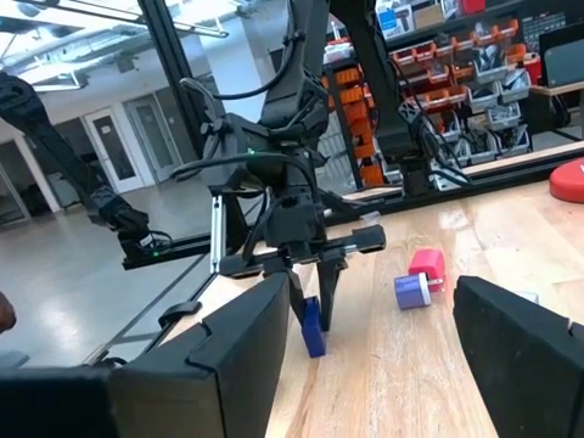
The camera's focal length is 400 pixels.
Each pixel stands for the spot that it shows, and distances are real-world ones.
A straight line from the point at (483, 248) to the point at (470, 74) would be 182.7 centimeters long.
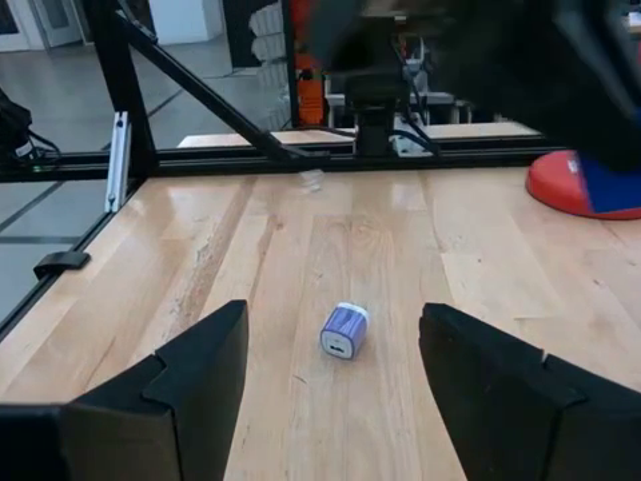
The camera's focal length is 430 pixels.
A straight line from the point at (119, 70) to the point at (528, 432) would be 66.1 centimeters long.
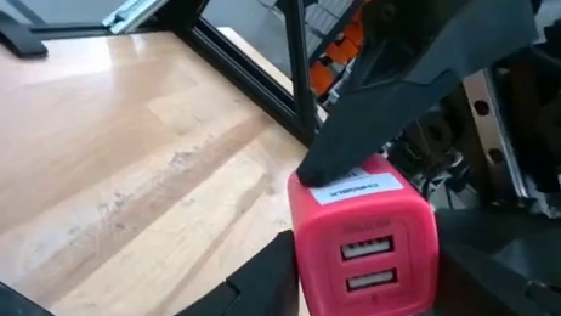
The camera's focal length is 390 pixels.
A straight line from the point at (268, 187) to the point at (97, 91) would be 17.7 centimeters long.
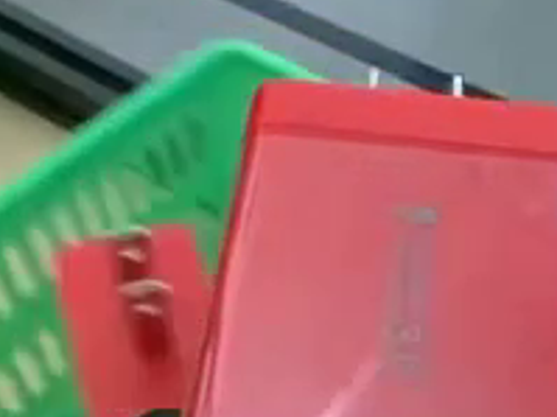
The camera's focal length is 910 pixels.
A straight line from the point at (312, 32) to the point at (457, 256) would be 171.6 centimeters long.
